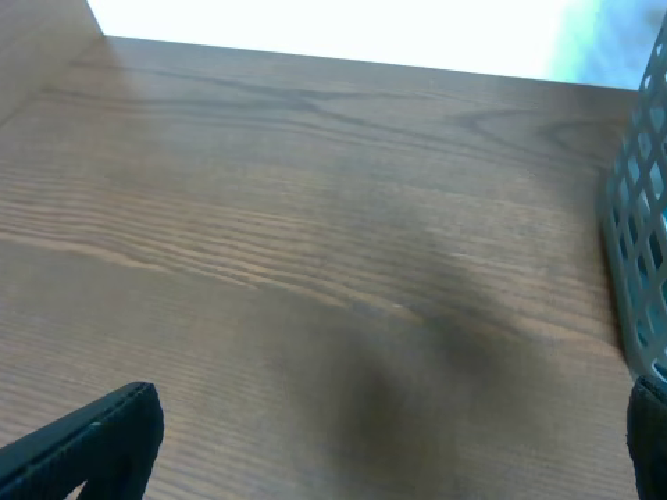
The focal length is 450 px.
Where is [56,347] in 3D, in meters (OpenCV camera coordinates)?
(-0.216, 0.077, 0.370)

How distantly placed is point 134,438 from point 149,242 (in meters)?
0.371

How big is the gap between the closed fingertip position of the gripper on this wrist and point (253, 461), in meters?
0.239

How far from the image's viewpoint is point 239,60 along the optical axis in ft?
2.009

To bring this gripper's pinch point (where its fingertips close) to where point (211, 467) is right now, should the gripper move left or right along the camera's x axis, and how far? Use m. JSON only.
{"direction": "left", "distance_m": 0.086}

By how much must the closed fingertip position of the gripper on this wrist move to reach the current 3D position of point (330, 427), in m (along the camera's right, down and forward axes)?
(-0.010, 0.087, 0.214)

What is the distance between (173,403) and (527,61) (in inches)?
22.22

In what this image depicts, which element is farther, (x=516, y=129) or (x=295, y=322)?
(x=516, y=129)

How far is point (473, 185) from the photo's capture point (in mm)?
432

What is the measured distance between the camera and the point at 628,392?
296 millimetres

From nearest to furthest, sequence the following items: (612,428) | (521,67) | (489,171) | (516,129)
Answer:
(612,428) → (489,171) → (516,129) → (521,67)

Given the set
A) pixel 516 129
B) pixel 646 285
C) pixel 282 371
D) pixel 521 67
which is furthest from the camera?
pixel 521 67

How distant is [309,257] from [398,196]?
0.107 m

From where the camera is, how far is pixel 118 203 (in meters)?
0.464

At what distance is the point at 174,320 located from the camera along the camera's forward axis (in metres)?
0.374

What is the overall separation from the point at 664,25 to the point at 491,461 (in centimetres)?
30.1

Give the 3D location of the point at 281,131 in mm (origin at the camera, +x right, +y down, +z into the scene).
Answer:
(-57, -133, 511)

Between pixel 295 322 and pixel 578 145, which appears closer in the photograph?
pixel 295 322

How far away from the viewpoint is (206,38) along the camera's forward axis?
638 mm

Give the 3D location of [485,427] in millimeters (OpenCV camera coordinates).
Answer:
(103, 120, 296)

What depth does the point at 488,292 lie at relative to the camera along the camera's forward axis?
35.9 centimetres

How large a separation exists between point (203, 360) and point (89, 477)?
28.6cm

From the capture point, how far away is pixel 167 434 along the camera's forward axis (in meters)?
0.092

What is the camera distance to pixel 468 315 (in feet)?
1.140

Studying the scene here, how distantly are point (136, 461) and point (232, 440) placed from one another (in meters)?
0.243

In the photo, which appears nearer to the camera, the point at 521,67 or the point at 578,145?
the point at 578,145

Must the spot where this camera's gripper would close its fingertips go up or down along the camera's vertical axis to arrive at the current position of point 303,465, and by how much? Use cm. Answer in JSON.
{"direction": "down", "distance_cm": 10.7}
